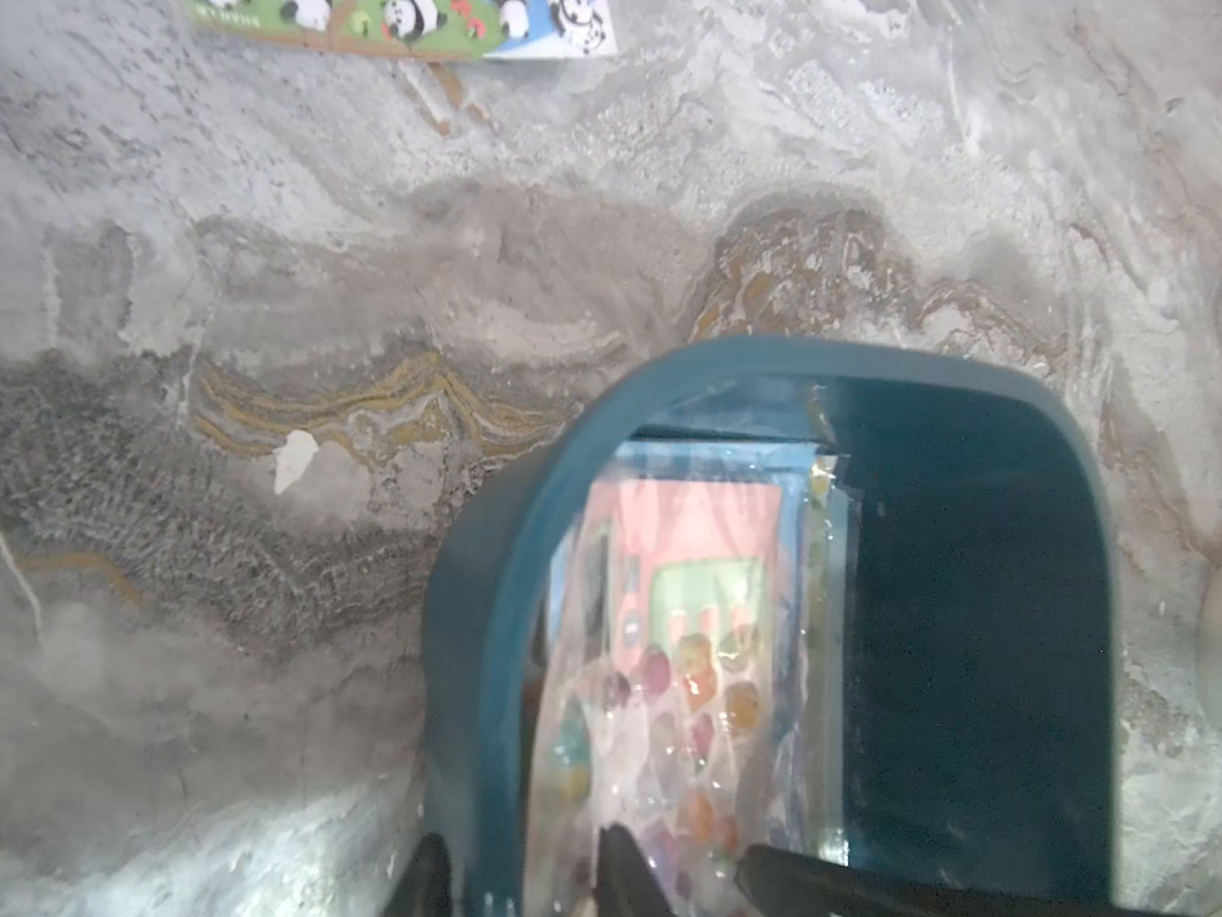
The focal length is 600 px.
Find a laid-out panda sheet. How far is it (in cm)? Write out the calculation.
Pixel: (435, 18)
Edges: (193, 18), (610, 18)
Span in pixels = 610 - 193 = 417 px
Physical span: about 9.2 cm
Distance = focal length * physical span / span in pixels = 600 * 9.2 / 417 = 13.2 cm
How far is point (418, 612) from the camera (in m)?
0.134
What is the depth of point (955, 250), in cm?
21.9
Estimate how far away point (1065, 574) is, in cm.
13.3
